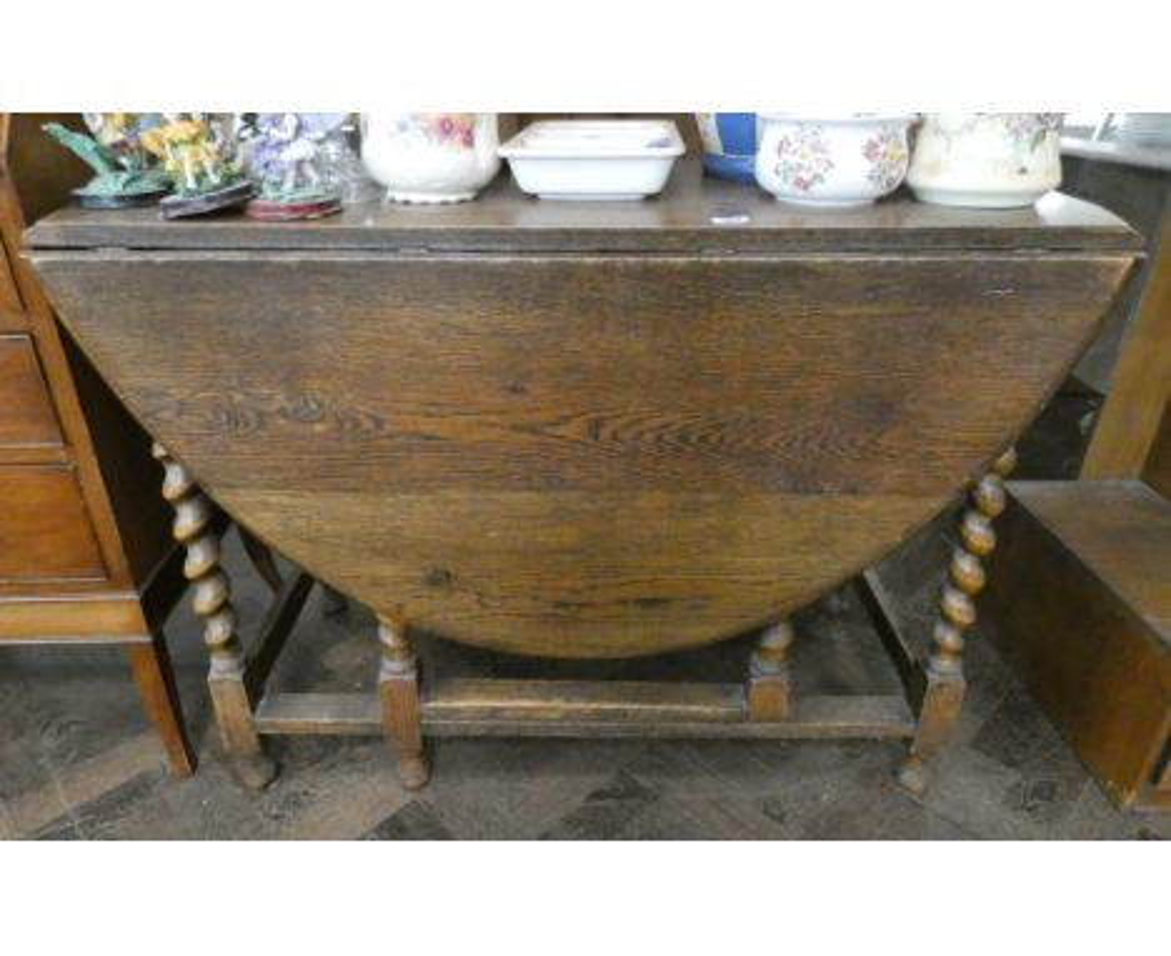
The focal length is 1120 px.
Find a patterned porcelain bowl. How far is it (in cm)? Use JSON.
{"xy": [831, 156], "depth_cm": 115.8}
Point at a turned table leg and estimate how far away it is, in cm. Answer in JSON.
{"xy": [957, 624], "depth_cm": 139.1}
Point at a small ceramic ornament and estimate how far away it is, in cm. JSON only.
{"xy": [113, 161], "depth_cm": 125.7}
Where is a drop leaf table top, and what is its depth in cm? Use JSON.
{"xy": [584, 389], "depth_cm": 118.2}
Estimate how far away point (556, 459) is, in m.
1.225
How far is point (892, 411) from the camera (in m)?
1.193
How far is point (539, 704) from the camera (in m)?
1.424
